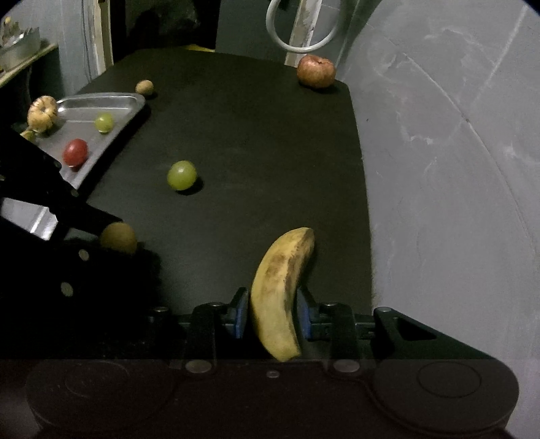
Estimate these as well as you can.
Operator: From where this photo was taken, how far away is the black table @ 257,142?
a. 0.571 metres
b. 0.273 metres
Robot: b. 0.273 metres
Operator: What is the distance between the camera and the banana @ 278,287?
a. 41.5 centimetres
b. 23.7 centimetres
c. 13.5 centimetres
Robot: c. 13.5 centimetres
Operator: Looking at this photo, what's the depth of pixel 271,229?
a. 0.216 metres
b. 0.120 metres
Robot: a. 0.216 metres
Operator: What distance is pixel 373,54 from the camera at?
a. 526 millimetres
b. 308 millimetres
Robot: b. 308 millimetres
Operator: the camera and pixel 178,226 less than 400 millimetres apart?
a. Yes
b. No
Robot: a. Yes
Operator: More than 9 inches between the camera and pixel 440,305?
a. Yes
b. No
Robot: b. No
